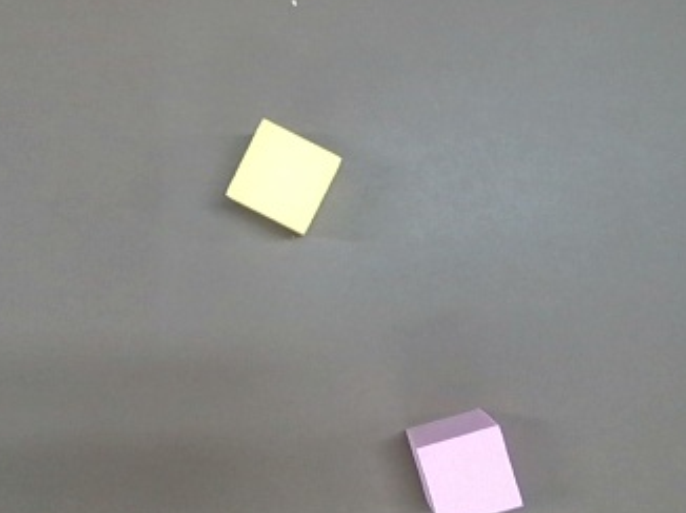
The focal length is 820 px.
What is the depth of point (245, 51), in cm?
62.5
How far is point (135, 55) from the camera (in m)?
0.630
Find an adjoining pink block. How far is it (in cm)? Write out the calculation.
Location: (463, 459)
Endpoints: (421, 481), (507, 454)
Span in the image = sqrt((507 - 421)^2 + (481 - 454)^2) = 90 px
Physical span ≈ 6.3 cm
Depth = focal length * physical span / span in the image = 820 * 6.3 / 90 = 57.4 cm
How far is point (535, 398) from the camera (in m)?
0.622
